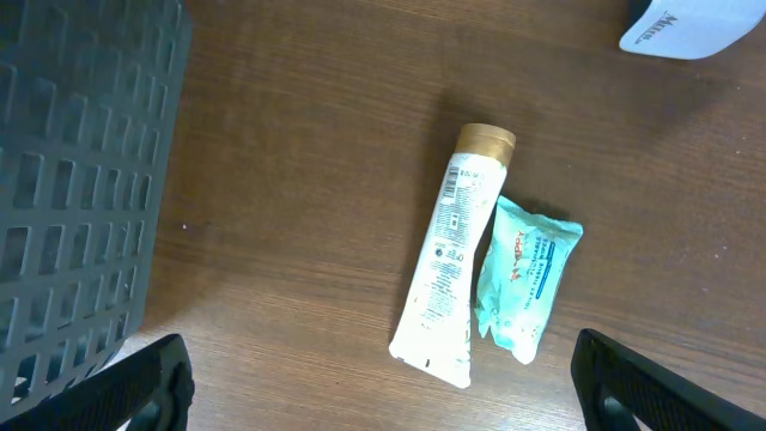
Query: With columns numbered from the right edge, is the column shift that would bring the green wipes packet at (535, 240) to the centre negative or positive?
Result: positive
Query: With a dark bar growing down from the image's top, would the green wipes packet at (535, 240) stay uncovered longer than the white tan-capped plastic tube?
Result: no
